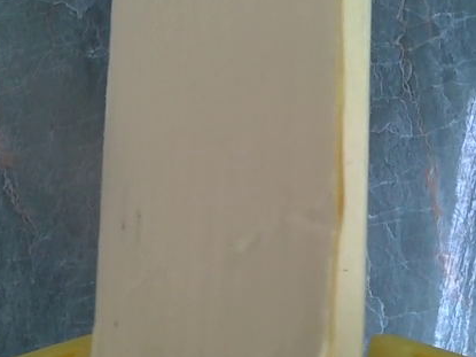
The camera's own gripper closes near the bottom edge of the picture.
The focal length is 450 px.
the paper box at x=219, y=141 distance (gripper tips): 5.0 cm.
